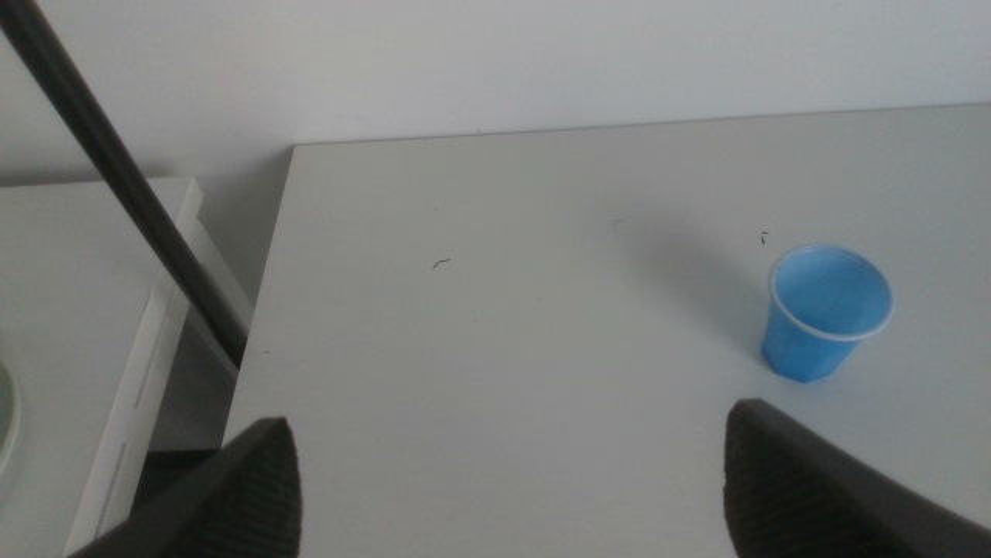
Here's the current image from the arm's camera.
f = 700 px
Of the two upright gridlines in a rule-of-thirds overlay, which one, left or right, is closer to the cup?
Right
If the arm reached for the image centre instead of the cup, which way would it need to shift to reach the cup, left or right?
Right
